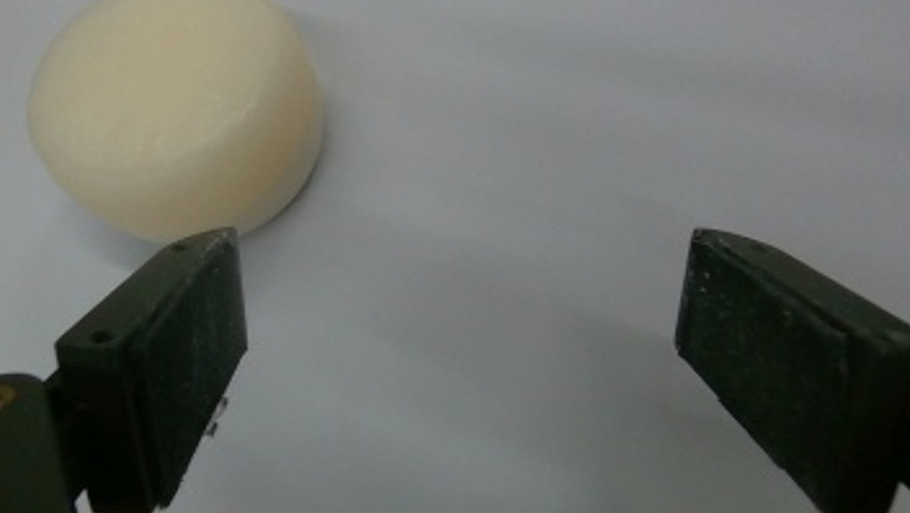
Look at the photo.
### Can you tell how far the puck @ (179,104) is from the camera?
119 millimetres

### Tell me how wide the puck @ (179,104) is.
65 millimetres

